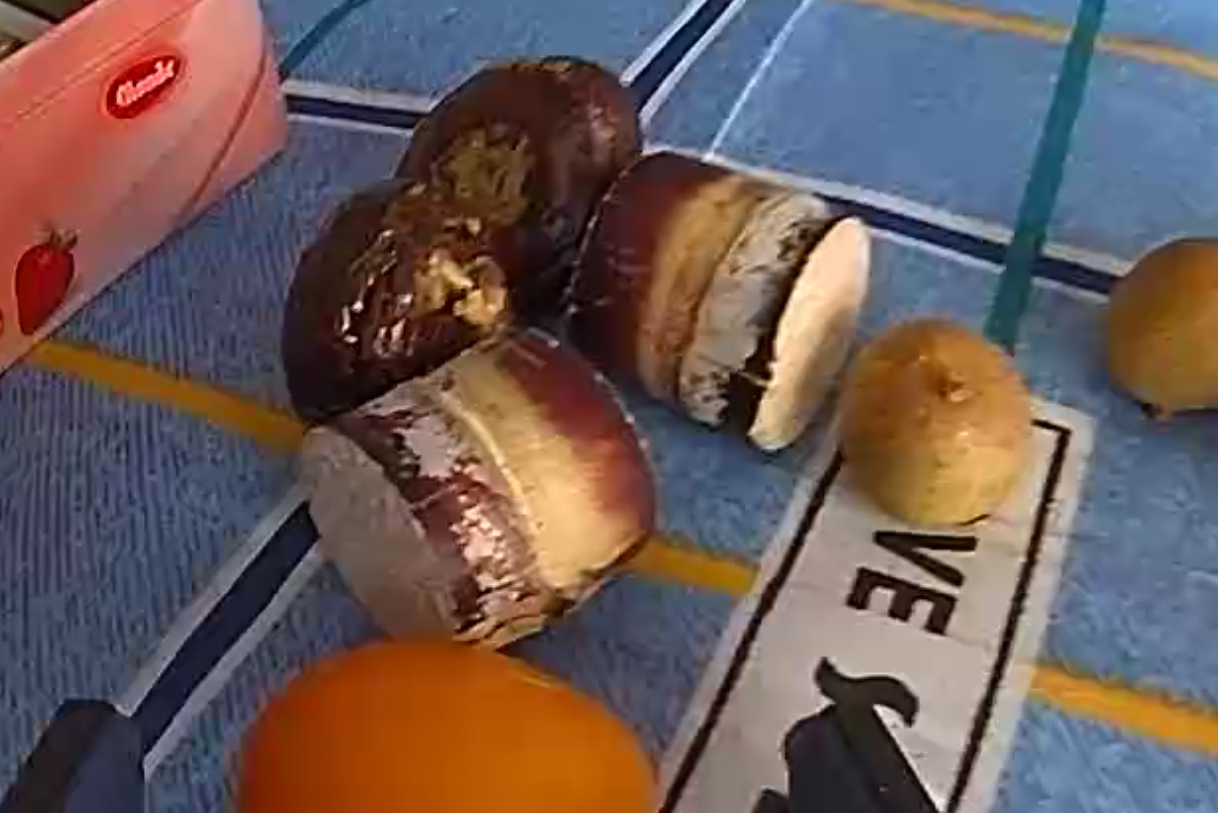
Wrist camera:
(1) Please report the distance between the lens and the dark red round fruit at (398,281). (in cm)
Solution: 15.2 cm or so.
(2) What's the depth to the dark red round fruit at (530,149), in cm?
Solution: Maybe 17.9 cm.
